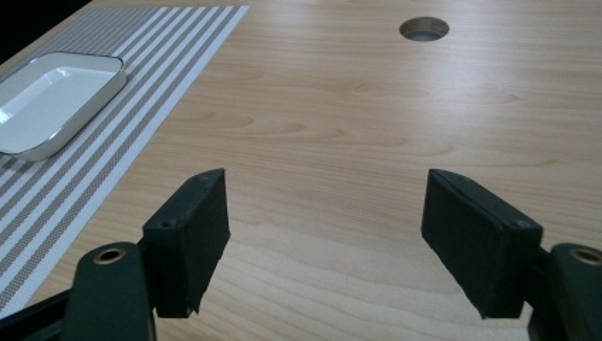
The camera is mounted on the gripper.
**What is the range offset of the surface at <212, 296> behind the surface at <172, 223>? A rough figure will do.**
around 12 centimeters

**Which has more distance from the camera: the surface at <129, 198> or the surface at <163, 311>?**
the surface at <129, 198>

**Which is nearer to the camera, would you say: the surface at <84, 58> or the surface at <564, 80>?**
the surface at <564, 80>

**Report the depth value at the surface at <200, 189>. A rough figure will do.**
around 9 centimeters

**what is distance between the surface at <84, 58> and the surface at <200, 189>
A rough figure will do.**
around 40 centimeters

